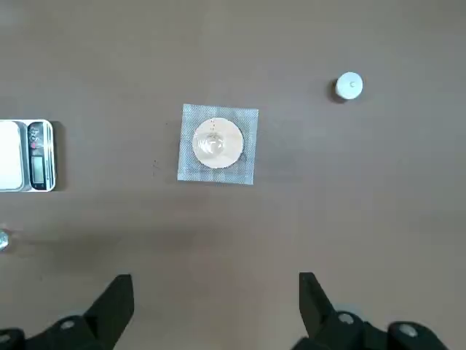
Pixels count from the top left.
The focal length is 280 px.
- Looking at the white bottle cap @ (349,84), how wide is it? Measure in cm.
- 5.0 cm
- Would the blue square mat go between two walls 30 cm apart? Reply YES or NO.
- YES
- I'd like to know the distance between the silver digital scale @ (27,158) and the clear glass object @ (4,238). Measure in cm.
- 18.7 cm
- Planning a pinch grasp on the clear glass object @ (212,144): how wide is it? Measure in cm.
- 4.2 cm
